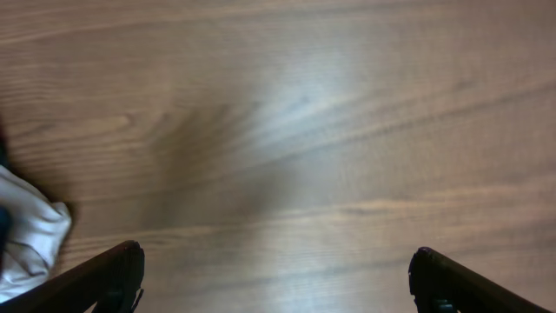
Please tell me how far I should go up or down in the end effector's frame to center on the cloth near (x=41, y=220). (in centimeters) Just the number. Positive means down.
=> 8.7
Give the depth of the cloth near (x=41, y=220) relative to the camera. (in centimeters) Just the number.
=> 24.8
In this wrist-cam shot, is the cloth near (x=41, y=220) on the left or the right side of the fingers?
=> left
